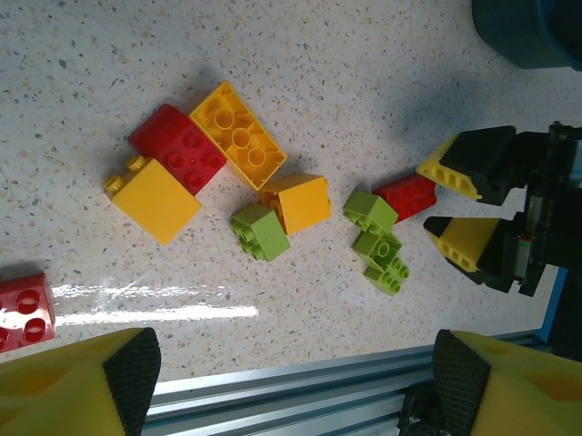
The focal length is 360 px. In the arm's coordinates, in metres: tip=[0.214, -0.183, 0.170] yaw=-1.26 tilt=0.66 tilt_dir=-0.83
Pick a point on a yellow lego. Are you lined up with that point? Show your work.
Yellow lego: pixel (148, 193)
Going straight down, the gripper lands at: (164, 238)
Offset right in the image ≈ -0.006 m
Offset up in the image ≈ 0.026 m
Image right, in the arm's axes = (cos(yaw), sin(yaw)) = (cos(-1.26), sin(-1.26)) = (0.306, -0.952)
Image up, in the arm's axes = (-sin(yaw), cos(yaw)) = (0.952, 0.306)
Move = offset right * image right + offset up * image up = -0.006 * (0.306, -0.952) + 0.026 * (0.952, 0.306) = (0.023, 0.014) m
Goal = tip + move = (0.214, -0.183) + (0.023, 0.014) = (0.237, -0.169) m
Distance to move = sqrt(0.023^2 + 0.014^2) = 0.027 m
Lined up (within 0.02 m)? 0.027 >= 0.02, so no
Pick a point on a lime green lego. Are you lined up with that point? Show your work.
Lime green lego: pixel (255, 224)
Going straight down, the gripper lands at: (164, 238)
Offset right in the image ≈ 0.057 m
Offset up in the image ≈ 0.001 m
Image right, in the arm's axes = (cos(yaw), sin(yaw)) = (cos(-1.26), sin(-1.26)) = (0.306, -0.952)
Image up, in the arm's axes = (-sin(yaw), cos(yaw)) = (0.952, 0.306)
Move = offset right * image right + offset up * image up = 0.057 * (0.306, -0.952) + 0.001 * (0.952, 0.306) = (0.018, -0.054) m
Goal = tip + move = (0.214, -0.183) + (0.018, -0.054) = (0.232, -0.237) m
Distance to move = sqrt(0.018^2 + (-0.054)^2) = 0.057 m
Lined up (within 0.02 m)? 0.057 >= 0.02, so no
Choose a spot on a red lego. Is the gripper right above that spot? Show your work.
Red lego: pixel (168, 138)
Going straight down, the gripper lands at: (164, 238)
Offset right in the image ≈ 0.009 m
Offset up in the image ≈ 0.055 m
Image right, in the arm's axes = (cos(yaw), sin(yaw)) = (cos(-1.26), sin(-1.26)) = (0.306, -0.952)
Image up, in the arm's axes = (-sin(yaw), cos(yaw)) = (0.952, 0.306)
Move = offset right * image right + offset up * image up = 0.009 * (0.306, -0.952) + 0.055 * (0.952, 0.306) = (0.055, 0.008) m
Goal = tip + move = (0.214, -0.183) + (0.055, 0.008) = (0.269, -0.175) m
Distance to move = sqrt(0.055^2 + 0.008^2) = 0.056 m
Lined up (within 0.02 m)? 0.056 >= 0.02, so no
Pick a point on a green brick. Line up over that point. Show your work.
Green brick: pixel (366, 209)
Going straight down, the gripper lands at: (164, 238)
Offset right in the image ≈ 0.158 m
Offset up in the image ≈ -0.001 m
Image right, in the arm's axes = (cos(yaw), sin(yaw)) = (cos(-1.26), sin(-1.26)) = (0.306, -0.952)
Image up, in the arm's axes = (-sin(yaw), cos(yaw)) = (0.952, 0.306)
Move = offset right * image right + offset up * image up = 0.158 * (0.306, -0.952) + (-0.001) * (0.952, 0.306) = (0.047, -0.151) m
Goal = tip + move = (0.214, -0.183) + (0.047, -0.151) = (0.261, -0.334) m
Distance to move = sqrt(0.047^2 + (-0.151)^2) = 0.158 m
Lined up before the move (within 0.02 m)? 0.158 >= 0.02, so no
